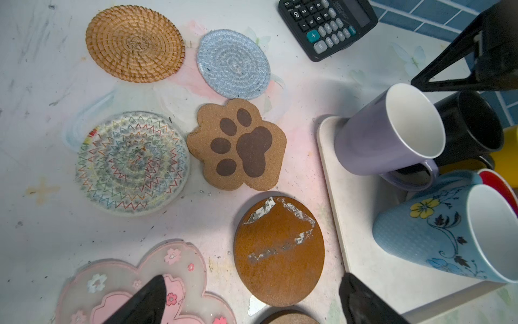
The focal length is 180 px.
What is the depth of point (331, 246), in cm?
23.7
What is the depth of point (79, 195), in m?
0.172
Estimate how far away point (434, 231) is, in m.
0.177
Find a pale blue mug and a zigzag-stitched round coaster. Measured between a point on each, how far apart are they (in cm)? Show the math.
Pale blue mug: pixel (452, 230), depth ≈ 16.4 cm
Zigzag-stitched round coaster: pixel (132, 172), depth ≈ 18.7 cm
Difference across the image ≈ 30.8 cm
Depth difference = 18.7 - 16.4 = 2.3 cm
Total distance = √(difference across the image² + depth difference²) = √(30.8² + 2.3²) = 30.9 cm
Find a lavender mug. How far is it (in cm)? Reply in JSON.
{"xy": [392, 136], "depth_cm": 19.0}
